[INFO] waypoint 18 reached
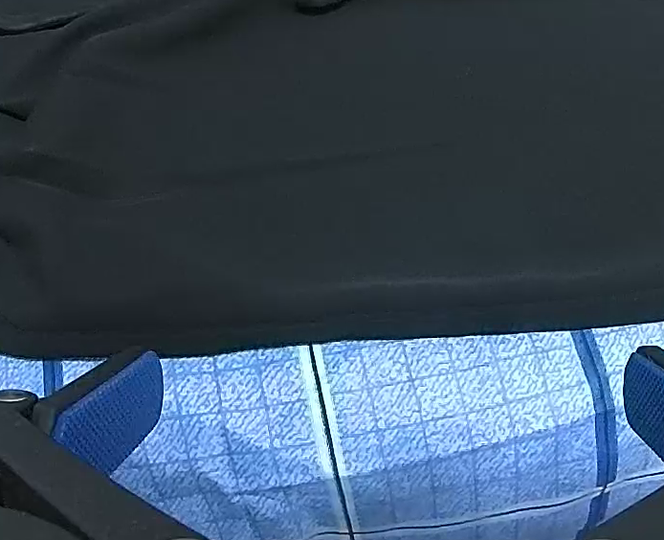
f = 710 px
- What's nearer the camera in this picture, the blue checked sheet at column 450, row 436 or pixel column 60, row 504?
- pixel column 60, row 504
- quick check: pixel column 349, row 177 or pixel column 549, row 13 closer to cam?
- pixel column 349, row 177
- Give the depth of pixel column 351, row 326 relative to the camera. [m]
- around 0.27 meters
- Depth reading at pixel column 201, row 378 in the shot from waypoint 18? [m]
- around 0.26 meters
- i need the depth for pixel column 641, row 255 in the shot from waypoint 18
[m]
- around 0.27 meters
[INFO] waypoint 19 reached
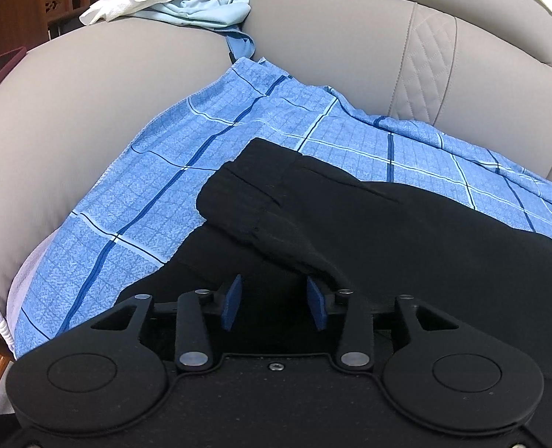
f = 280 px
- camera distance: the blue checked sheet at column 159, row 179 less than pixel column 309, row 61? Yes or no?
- yes
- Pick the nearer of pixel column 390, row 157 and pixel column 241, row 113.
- pixel column 390, row 157
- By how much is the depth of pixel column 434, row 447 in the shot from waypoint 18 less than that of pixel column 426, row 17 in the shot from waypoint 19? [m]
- 0.05 meters
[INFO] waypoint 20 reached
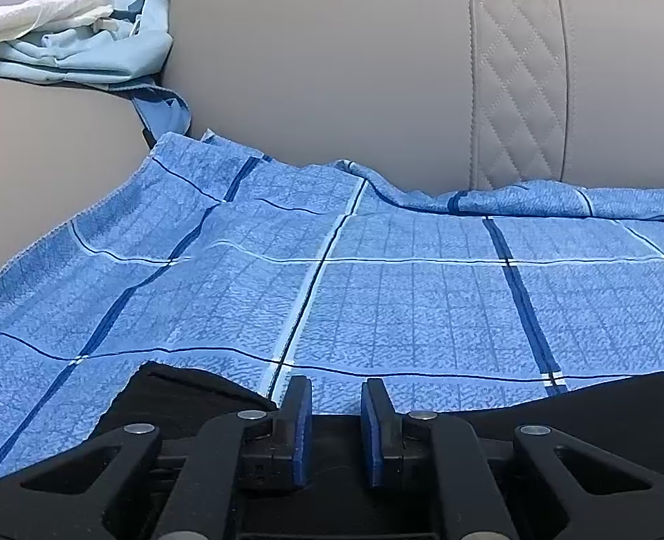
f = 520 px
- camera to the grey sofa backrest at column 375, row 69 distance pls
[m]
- around 0.43 meters
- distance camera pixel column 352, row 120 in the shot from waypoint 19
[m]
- around 0.39 meters
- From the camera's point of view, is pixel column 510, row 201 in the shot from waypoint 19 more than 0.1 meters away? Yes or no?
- yes
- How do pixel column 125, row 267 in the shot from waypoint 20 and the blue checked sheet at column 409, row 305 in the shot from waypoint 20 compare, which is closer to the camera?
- the blue checked sheet at column 409, row 305 in the shot from waypoint 20
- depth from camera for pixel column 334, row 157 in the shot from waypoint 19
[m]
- around 0.29 meters
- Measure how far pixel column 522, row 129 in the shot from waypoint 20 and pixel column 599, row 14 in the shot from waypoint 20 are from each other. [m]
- around 0.14 meters
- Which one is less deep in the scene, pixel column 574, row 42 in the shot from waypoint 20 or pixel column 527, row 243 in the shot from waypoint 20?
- pixel column 527, row 243 in the shot from waypoint 20
